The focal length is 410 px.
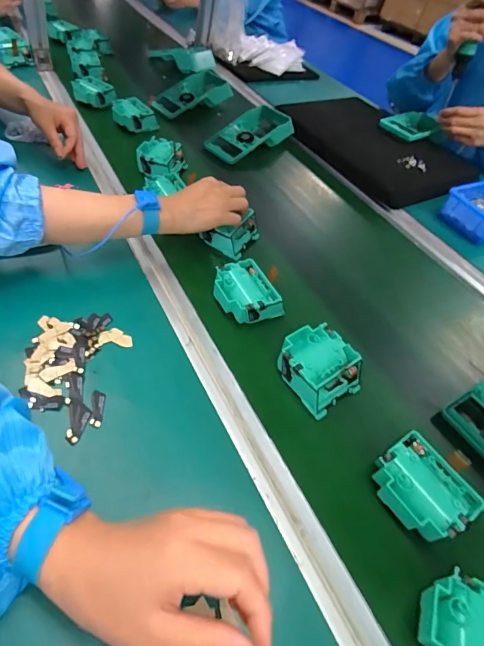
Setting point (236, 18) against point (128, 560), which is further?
point (236, 18)

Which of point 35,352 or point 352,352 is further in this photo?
point 352,352

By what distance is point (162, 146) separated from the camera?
26.68 inches

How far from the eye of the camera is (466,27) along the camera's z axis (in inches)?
30.50

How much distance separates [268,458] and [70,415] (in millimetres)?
197

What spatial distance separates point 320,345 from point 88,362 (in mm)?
254

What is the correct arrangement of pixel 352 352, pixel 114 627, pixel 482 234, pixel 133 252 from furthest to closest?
pixel 482 234 → pixel 133 252 → pixel 352 352 → pixel 114 627

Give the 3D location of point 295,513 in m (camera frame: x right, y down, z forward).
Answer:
(0.040, 0.162, 0.398)

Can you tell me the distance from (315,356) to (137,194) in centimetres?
28.0

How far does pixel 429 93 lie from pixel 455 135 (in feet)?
0.568

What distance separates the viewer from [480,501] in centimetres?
41.1

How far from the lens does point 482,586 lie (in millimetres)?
372

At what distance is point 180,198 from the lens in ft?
1.652

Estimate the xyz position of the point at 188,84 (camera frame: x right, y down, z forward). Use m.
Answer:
(-0.129, -0.561, 0.873)

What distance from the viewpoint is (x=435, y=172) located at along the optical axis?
0.804 m

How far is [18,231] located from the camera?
401mm

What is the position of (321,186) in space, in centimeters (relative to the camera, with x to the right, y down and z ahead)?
(13.9, -26.3, 76.9)

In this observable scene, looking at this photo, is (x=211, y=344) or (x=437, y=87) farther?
(x=437, y=87)

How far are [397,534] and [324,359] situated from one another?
0.162 metres

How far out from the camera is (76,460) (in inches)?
14.82

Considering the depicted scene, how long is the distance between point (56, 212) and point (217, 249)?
0.779ft

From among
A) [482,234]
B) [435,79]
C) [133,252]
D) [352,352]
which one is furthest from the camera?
[435,79]

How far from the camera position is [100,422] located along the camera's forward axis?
0.398 m
